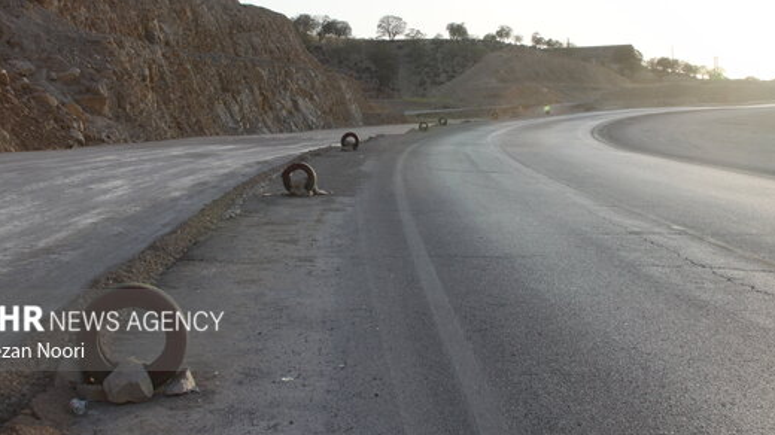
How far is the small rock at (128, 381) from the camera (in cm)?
495.7
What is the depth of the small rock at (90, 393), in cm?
498.0
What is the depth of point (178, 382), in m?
5.066
